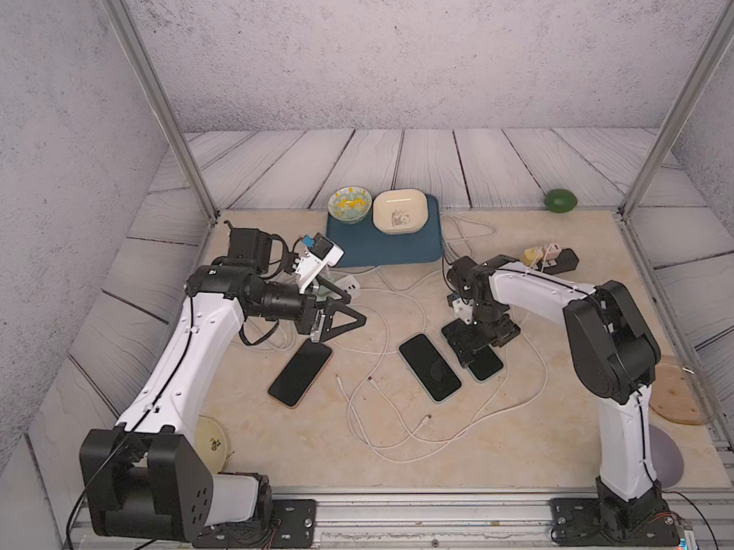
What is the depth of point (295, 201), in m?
1.258
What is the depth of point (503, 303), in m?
0.723
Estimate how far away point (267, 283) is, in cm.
67.7
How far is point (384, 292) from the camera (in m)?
1.056
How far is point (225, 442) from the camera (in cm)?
82.1
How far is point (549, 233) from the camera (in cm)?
119.3
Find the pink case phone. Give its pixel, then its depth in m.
(292, 383), 0.908 m
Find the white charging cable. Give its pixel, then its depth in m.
(360, 411), 0.873 m
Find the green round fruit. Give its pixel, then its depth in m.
(558, 200), 1.203 m
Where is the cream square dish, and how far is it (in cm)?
(396, 210), 119.4 cm
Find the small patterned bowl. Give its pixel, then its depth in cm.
(346, 205), 121.1 cm
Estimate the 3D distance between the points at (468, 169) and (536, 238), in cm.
26.0
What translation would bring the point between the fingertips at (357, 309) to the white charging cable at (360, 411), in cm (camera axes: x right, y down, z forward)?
-0.7, 22.5, 14.4
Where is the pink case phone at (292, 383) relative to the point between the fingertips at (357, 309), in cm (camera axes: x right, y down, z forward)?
-15.0, 18.1, 17.9
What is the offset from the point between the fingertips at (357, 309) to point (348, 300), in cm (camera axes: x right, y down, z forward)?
-1.9, -0.9, 4.2
